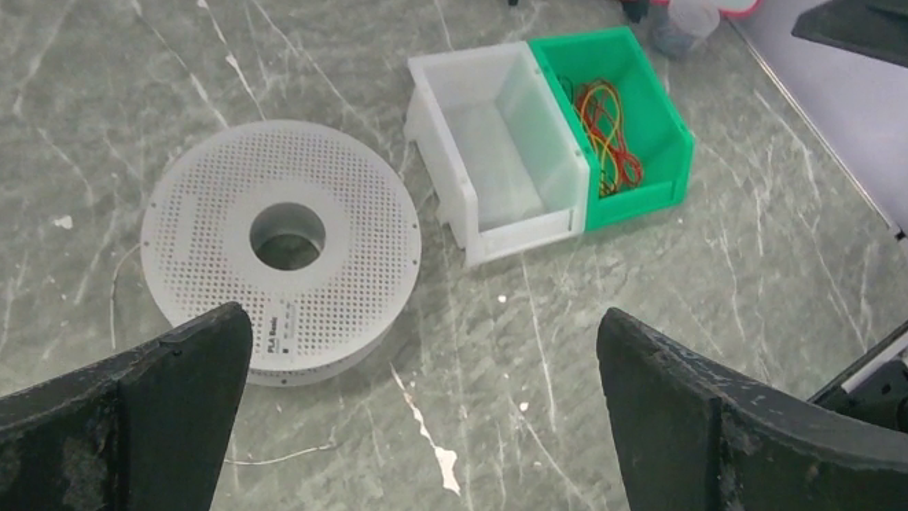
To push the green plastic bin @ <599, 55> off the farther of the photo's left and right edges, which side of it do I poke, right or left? right
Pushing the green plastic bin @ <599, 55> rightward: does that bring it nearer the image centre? no
